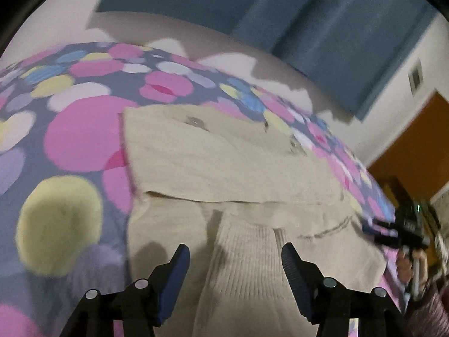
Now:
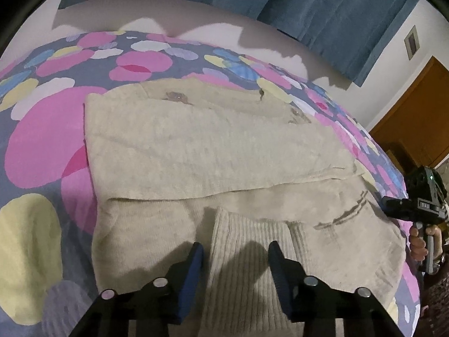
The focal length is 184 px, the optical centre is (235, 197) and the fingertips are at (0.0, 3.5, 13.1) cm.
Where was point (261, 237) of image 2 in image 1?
[253, 235]
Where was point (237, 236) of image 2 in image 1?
[235, 232]
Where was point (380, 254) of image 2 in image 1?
[358, 267]
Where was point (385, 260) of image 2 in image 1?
[362, 274]
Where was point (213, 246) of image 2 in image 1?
[217, 236]
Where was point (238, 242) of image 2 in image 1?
[236, 235]
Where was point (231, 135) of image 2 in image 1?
[237, 159]
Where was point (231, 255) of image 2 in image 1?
[230, 244]
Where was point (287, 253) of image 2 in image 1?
[271, 249]
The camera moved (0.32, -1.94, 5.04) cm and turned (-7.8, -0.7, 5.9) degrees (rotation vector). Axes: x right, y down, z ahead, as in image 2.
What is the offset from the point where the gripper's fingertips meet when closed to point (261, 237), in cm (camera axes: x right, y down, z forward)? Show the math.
Same point in image 1: (253, 235)
Lens distortion: small
Corrected for the turn = (253, 235) rotated by (7.8, 0.7, -5.9) degrees = (257, 207)
Parallax in y = 207 - 237 = -30 px
Pixels from centre = 207 - 197 = 10 px
Depth = (focal length * move down - pixels from centre * move ahead) / parallax = (184 * (-1.94) - 10 * 5.04) / (-30) = (-356.96 - 50.4) / (-30) = -407.36 / (-30) = 13.6 cm
Right of the camera = (x - centre x) * depth / focal length = (261 - 235) * 13.6 / 184 = 1.9 cm
Down from the camera = (y - centre y) * depth / focal length = (237 - 197) * 13.6 / 184 = 3.0 cm
From the fingertips = (right, down, depth) - fingertips = (1.9, 3.0, 13.6) - (0.0, 3.5, 13.1) = (1.9, -0.5, 0.5) cm
Between the fingers? maybe
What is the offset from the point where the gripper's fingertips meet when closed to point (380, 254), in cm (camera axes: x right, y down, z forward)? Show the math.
Same point in image 1: (358, 267)
Lens distortion: large, but it has little effect on this depth
Corrected for the turn = (358, 267) rotated by (7.8, 0.7, -5.9) degrees = (362, 228)
Parallax in y = 228 - 254 = -26 px
Pixels from centre = 228 - 197 = 31 px
Depth = (focal length * move down - pixels from centre * move ahead) / parallax = (184 * (-1.94) - 31 * 5.04) / (-26) = (-356.96 - 156.24) / (-26) = -513.2 / (-26) = 19.7 cm
Right of the camera ~ 21.5 cm
Down from the camera ~ 8.3 cm
From the fingertips = (right, down, depth) - fingertips = (21.5, 8.3, 19.7) - (0.0, 3.5, 13.1) = (21.5, 4.8, 6.6) cm
Between the fingers? no
